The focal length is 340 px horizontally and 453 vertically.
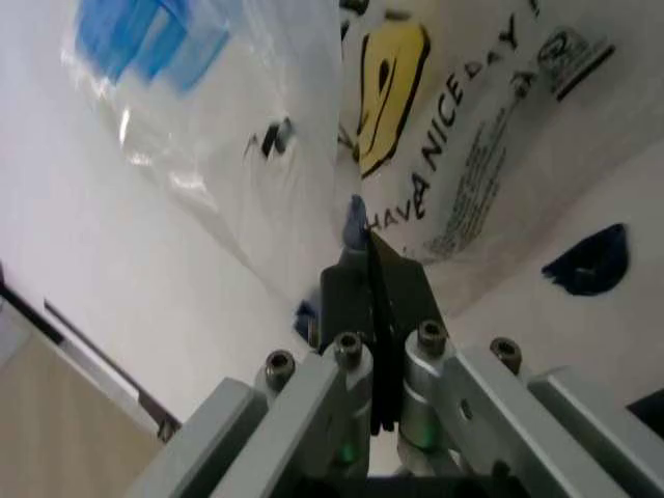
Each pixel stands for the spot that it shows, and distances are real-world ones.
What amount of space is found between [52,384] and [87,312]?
1527 mm

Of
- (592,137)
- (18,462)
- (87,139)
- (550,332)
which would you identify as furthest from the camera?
(18,462)

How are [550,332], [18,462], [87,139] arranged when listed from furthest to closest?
[18,462], [87,139], [550,332]

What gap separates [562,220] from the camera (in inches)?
11.27

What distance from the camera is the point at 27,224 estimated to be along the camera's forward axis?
2.107 feet

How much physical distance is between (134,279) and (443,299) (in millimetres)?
514

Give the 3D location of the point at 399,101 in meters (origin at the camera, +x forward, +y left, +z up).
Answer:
(0.285, -0.060, 0.094)

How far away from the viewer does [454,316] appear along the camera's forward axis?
14.69 inches

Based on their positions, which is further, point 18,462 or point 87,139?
point 18,462

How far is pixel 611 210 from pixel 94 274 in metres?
0.764

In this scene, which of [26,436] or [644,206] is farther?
[26,436]

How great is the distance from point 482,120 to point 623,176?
111 mm

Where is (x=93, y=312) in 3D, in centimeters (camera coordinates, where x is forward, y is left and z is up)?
(70.3, 49.4, -10.0)

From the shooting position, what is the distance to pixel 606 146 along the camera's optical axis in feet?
0.823

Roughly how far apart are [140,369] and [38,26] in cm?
52.0

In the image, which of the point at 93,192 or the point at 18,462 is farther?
the point at 18,462

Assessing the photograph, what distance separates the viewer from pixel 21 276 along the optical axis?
30.19 inches

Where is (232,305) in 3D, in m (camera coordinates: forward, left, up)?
(0.514, 0.146, -0.064)

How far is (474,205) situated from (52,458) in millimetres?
2197

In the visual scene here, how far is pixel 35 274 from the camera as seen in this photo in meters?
0.728

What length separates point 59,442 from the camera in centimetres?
170.7

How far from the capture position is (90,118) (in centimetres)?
45.3

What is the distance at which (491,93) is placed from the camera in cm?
25.9
